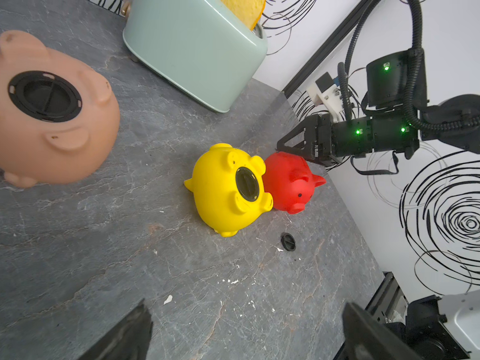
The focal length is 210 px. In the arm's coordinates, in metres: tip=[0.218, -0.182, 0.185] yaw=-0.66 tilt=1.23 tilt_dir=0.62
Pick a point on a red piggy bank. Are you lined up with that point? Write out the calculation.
Red piggy bank: pixel (290, 182)
Where the gripper would land if lowered straight down: (131, 341)
Offset right in the image ≈ 0.177 m
Offset up in the image ≈ 0.224 m
Image right, in the arm's axes = (cos(yaw), sin(yaw)) = (cos(-0.66), sin(-0.66)) = (0.790, -0.613)
Image up, in the arm's axes = (-sin(yaw), cos(yaw)) = (0.613, 0.790)
Move = offset right × image right + offset up × image up = 0.177 × (0.790, -0.613) + 0.224 × (0.613, 0.790) = (0.277, 0.068) m
Goal = tip + move = (0.218, -0.182) + (0.277, 0.068) = (0.495, -0.114) m
Distance to move = √(0.277² + 0.068²) = 0.285 m
Lined up (within 0.02 m)? 0.285 ≥ 0.02, so no
